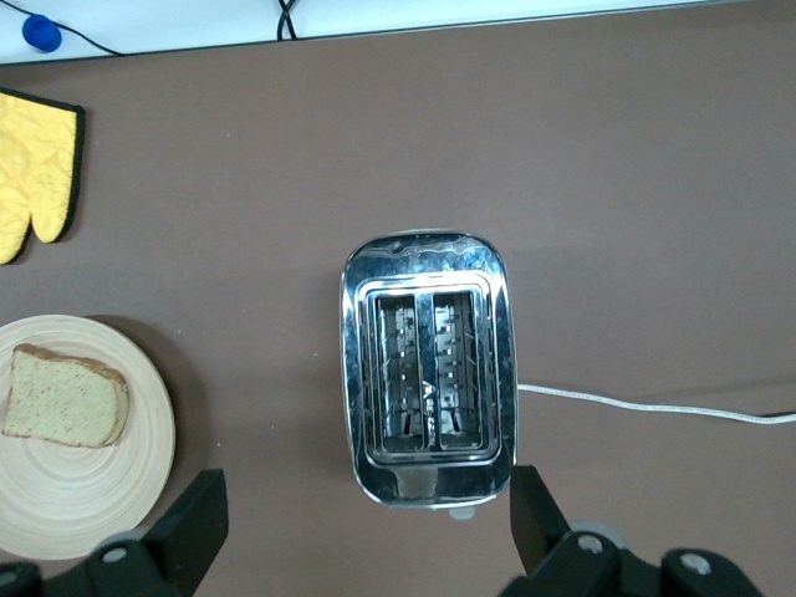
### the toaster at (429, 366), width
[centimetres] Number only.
15.4

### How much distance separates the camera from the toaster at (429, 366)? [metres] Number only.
0.427

